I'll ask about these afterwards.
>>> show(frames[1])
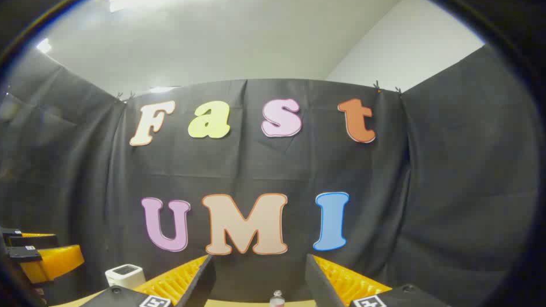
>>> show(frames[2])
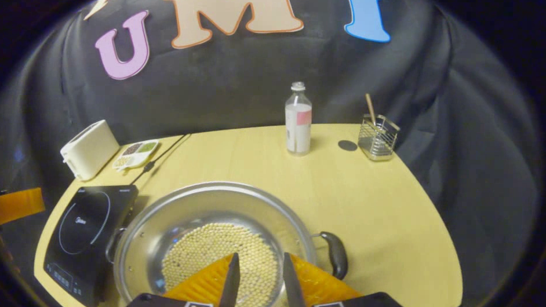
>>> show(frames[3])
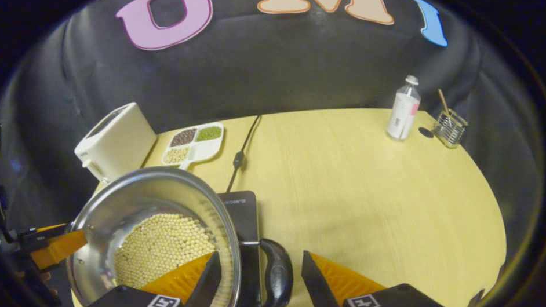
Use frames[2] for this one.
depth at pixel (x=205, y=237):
273mm.
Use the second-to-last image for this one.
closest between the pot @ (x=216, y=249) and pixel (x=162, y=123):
The pot @ (x=216, y=249).
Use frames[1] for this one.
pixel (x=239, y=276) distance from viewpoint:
659mm.
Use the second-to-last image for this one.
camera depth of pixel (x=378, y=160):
428mm.
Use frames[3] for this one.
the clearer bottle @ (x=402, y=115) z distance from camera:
356mm.
